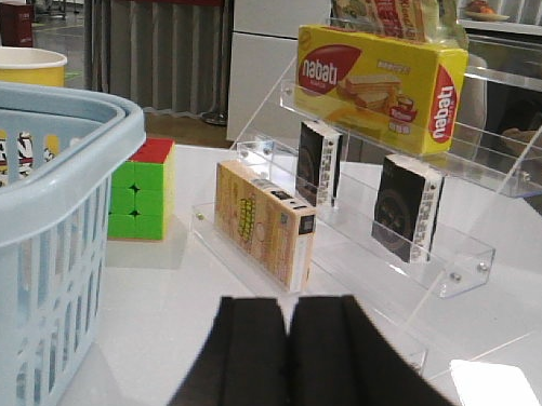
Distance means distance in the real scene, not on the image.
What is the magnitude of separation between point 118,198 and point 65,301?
0.816 ft

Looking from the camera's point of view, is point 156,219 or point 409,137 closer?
point 409,137

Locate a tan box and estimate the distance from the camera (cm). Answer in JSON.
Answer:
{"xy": [259, 222], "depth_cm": 52.3}

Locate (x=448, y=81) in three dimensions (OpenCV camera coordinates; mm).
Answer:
(147, -101, 440)

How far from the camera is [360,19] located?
550 mm

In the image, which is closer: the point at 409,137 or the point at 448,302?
the point at 409,137

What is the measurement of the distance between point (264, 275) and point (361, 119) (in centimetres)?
18.0

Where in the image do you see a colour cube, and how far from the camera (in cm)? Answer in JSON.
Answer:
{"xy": [140, 189], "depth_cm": 55.5}

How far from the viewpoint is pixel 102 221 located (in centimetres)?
35.9

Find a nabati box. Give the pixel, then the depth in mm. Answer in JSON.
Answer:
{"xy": [379, 81], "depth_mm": 482}

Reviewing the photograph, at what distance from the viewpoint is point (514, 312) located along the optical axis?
0.517 m

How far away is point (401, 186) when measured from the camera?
0.414 meters

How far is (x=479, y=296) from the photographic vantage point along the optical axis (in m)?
0.540

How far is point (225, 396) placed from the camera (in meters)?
0.079

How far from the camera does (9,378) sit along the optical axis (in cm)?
26.5

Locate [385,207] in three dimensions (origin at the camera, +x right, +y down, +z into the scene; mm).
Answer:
(94, 4, 433)

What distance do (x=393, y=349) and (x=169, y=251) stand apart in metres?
0.492

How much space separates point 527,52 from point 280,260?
0.269 m

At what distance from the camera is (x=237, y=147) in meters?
0.622

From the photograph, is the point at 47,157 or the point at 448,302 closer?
the point at 47,157
